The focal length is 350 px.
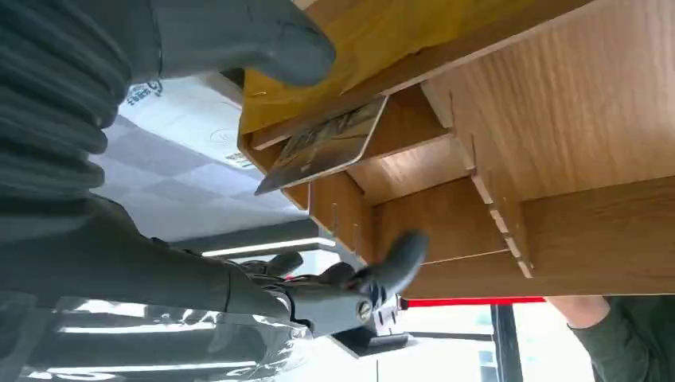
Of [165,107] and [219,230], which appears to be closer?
[165,107]

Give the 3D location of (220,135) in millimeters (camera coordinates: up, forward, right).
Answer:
(41, 242, -83)

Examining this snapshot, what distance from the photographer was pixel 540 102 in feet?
0.55

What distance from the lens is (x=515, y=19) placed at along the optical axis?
10.4cm

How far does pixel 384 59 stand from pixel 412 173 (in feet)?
0.37

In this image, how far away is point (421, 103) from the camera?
0.15 m

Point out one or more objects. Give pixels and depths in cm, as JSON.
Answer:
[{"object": "card", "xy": [322, 143], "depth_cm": 13.6}]

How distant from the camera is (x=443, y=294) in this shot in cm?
24.5

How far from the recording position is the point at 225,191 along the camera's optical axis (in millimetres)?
2759

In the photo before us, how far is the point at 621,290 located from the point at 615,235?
29 millimetres

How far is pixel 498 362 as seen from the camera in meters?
2.91

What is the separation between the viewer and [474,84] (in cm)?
16.6

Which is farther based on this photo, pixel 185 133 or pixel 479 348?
pixel 479 348

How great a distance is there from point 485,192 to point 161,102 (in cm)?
18.6

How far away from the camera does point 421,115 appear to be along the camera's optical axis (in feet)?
0.48

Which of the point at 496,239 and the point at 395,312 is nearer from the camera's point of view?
the point at 496,239

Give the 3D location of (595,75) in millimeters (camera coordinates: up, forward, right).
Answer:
(52, 151, 114)

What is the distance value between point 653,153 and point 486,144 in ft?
0.29
